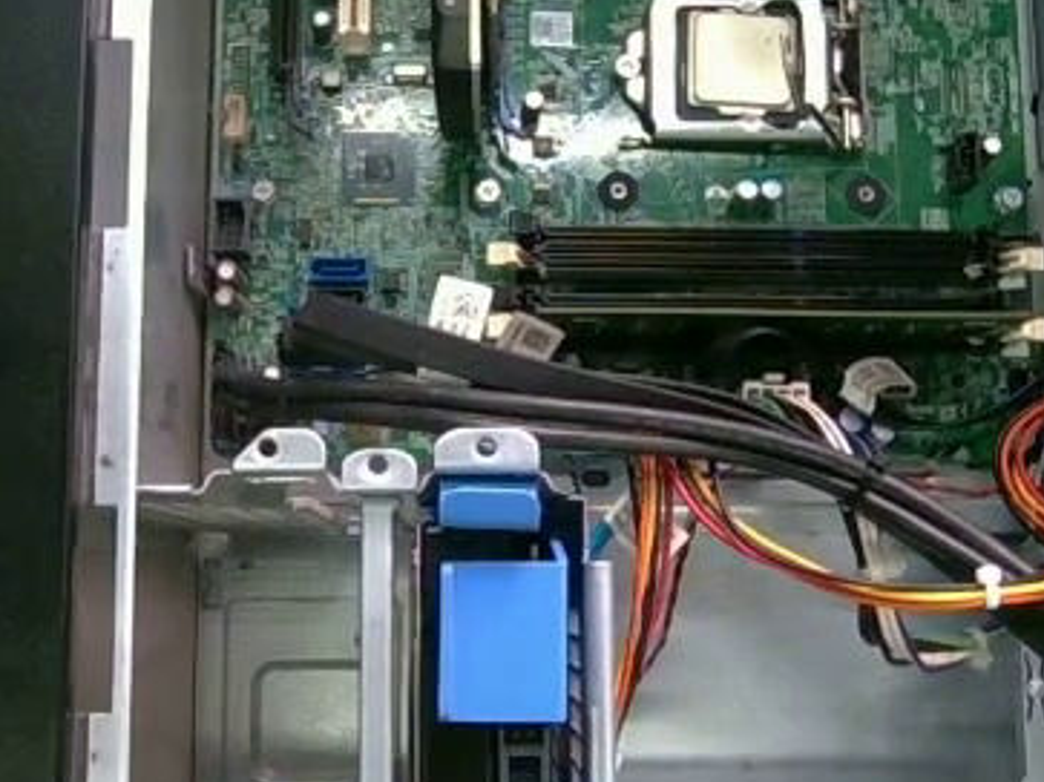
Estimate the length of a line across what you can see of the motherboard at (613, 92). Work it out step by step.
Physical size ≈ 24.5 cm
Endpoints: (217, 92), (1022, 92)
Size in pixels = 1022 - 217 = 805 px
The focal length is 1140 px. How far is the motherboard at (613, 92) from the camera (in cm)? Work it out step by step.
Depth = focal length × physical size / size in pixels = 1140 × 24.5 / 805 = 34.7 cm
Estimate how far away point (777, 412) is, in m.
0.30
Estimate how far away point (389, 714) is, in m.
0.19
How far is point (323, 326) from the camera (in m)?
0.28
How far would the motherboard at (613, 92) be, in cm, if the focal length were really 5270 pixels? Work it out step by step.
Depth = focal length × physical size / size in pixels = 5270 × 24.5 / 805 = 160.4 cm
